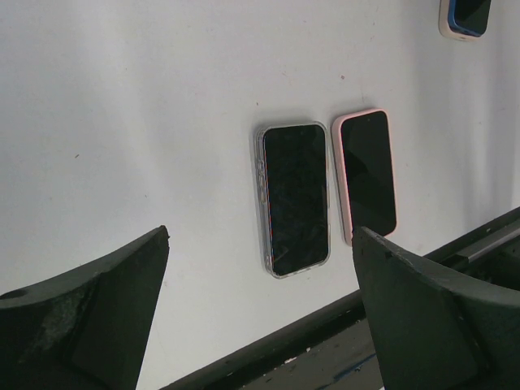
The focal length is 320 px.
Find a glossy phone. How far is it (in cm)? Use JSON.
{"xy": [291, 152], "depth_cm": 29.9}
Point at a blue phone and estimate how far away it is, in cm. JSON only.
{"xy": [468, 15], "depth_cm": 38.6}
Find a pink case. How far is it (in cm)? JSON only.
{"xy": [336, 126], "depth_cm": 32.2}
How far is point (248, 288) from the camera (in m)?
0.31
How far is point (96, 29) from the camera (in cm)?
21.9
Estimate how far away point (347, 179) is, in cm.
33.7
